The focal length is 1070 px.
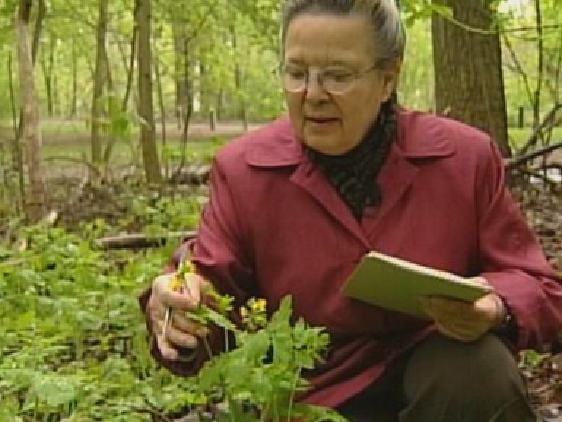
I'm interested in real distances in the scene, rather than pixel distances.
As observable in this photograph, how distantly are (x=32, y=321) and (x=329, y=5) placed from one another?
1.59 metres

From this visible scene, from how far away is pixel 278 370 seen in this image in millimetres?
1636

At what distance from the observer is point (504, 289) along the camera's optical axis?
2.07 meters

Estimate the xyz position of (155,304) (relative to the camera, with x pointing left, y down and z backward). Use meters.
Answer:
(0.23, 0.17, -1.98)

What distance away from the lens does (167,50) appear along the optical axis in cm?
1379

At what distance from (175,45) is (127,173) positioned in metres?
3.56

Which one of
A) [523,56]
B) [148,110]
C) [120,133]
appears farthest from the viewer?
[523,56]

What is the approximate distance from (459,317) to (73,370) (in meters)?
1.32

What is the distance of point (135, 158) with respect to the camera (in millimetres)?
8370

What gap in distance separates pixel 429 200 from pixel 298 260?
0.97ft

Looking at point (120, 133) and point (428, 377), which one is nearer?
point (428, 377)

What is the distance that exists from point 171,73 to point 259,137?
1075cm

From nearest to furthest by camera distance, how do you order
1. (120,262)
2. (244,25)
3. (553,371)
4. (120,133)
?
(553,371), (120,262), (120,133), (244,25)

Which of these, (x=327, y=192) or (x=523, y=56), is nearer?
(x=327, y=192)

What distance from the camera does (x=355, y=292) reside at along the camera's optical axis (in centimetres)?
199

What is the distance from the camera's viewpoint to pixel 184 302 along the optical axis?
1876 millimetres

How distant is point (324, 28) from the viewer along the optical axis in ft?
7.05

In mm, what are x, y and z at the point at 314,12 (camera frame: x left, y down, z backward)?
(-68, -400, -2154)

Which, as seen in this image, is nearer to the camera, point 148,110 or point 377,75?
point 377,75

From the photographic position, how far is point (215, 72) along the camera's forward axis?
529 inches

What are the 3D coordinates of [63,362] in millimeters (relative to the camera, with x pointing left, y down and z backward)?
(650, 454, -3209)

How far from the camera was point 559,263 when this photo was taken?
185 inches

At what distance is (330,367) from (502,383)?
36 cm
